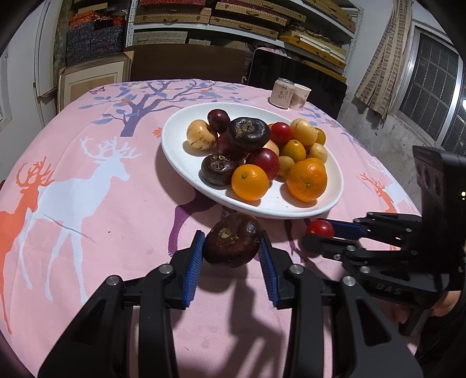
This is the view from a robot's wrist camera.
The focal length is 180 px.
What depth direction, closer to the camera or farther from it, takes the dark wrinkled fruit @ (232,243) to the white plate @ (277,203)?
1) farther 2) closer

1

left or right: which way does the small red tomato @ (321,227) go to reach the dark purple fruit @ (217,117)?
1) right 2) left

2

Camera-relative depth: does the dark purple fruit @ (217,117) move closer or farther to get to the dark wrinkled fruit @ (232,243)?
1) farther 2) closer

2

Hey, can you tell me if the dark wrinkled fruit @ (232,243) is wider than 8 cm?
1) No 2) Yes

1

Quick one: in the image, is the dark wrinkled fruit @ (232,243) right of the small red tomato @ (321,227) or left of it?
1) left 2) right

1

